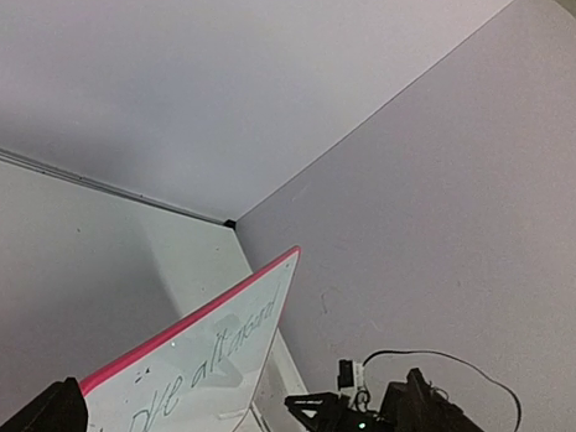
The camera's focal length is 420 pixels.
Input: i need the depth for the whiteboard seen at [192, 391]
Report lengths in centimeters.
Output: ~34.2 cm
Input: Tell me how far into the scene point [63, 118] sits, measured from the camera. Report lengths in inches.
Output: ~22.7 in
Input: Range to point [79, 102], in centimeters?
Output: ~56.8 cm
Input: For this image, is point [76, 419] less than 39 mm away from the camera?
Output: no
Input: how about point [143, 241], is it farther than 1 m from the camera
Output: no
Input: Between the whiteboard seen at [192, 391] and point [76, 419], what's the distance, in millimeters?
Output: ~270 mm
